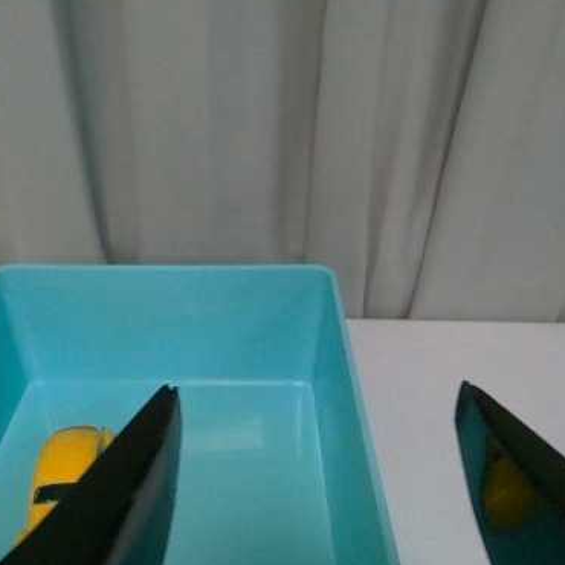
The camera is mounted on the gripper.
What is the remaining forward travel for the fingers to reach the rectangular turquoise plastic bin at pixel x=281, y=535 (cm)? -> 15.0 centimeters or so.
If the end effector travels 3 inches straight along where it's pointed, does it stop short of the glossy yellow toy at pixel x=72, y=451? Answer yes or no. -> yes
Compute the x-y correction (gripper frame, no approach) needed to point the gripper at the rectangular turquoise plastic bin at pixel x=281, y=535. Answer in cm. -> It's 0.8 centimeters to the right and 24.7 centimeters down.
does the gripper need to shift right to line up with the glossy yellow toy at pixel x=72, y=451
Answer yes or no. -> no
